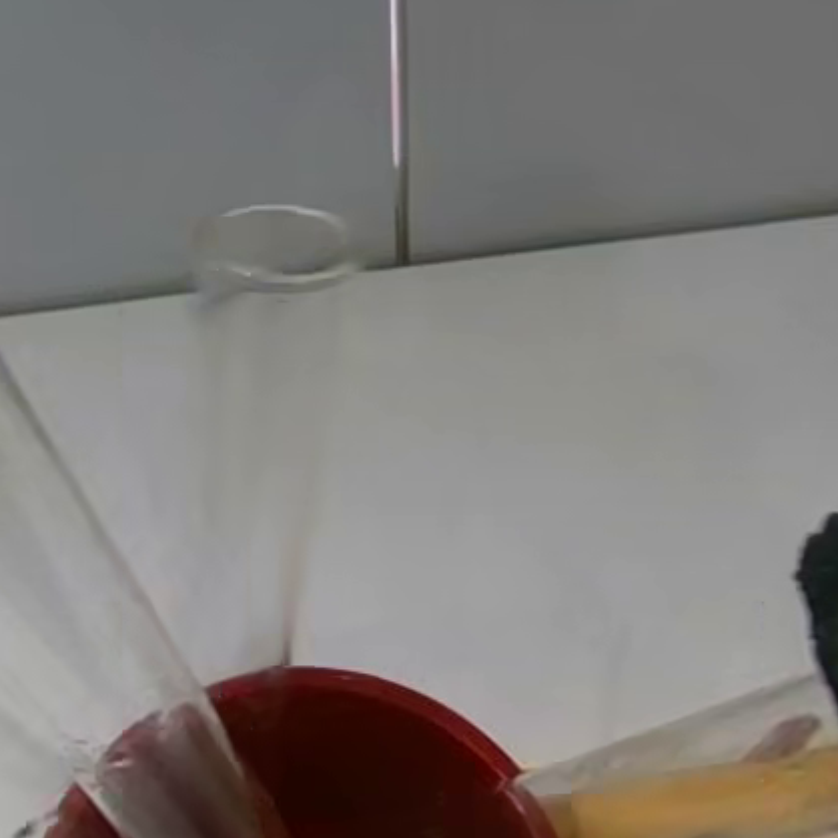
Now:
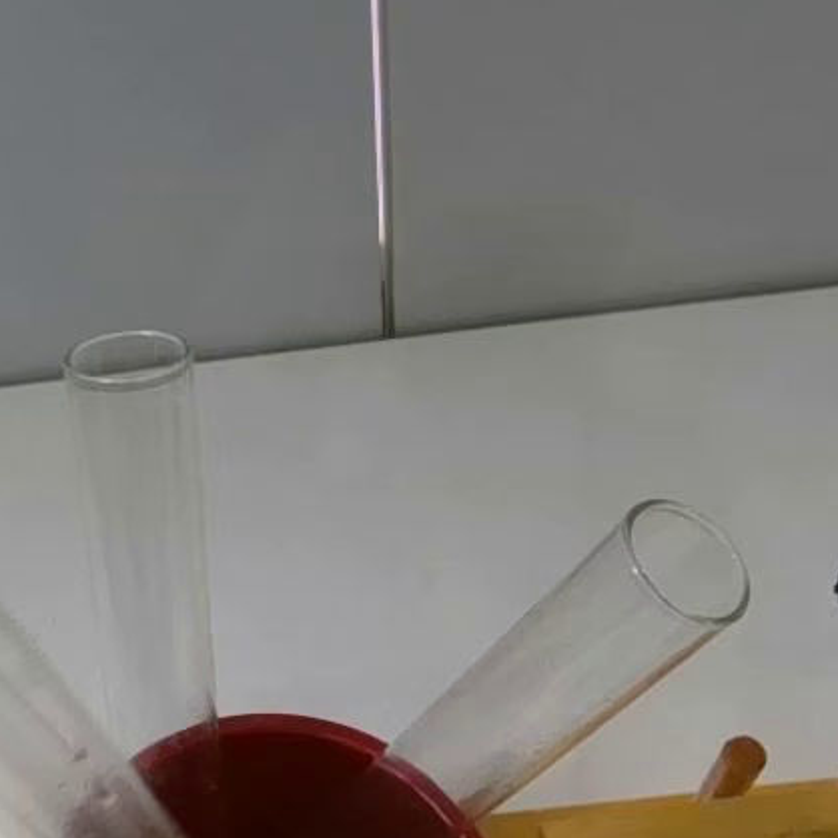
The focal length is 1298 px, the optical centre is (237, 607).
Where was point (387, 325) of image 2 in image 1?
[402, 252]
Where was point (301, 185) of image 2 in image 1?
[311, 100]
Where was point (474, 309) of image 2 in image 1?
[494, 239]
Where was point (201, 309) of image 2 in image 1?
[204, 237]
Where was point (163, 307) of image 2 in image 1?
[163, 235]
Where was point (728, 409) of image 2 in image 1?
[765, 345]
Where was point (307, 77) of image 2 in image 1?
out of view
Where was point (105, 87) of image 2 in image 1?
out of view
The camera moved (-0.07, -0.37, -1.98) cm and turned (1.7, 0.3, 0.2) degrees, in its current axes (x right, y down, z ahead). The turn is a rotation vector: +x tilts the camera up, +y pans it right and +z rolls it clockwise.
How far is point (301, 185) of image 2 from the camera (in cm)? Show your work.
In image 1: (311, 100)
Lens distortion: small
With the camera's turn undone = (311, 100) rotated by (-1.7, -0.3, -0.2) degrees = (302, 144)
Shift in y = 144 - 185 = -41 px
Pixels from centre = 144 - 607 = -463 px
Depth = (focal length * move down - pixels from centre * move ahead) / shift = (1298 * (-0.37) - (-463) * (-1.98)) / (-41) = (-480.26 - 916.74) / (-41) = -1397 / (-41) = 34.1 cm
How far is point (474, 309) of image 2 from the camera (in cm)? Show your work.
In image 1: (494, 239)
Lens distortion: small
With the camera's turn undone = (494, 239) rotated by (-1.7, -0.3, -0.2) degrees = (484, 280)
Shift in y = 280 - 309 = -29 px
Pixels from centre = 280 - 607 = -327 px
Depth = (focal length * move down - pixels from centre * move ahead) / shift = (1298 * (-0.37) - (-327) * (-1.98)) / (-29) = (-480.26 - 647.46) / (-29) = -1127.72 / (-29) = 38.9 cm
